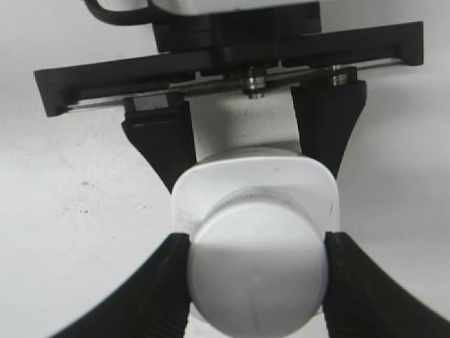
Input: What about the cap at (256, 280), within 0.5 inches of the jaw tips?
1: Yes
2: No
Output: 2
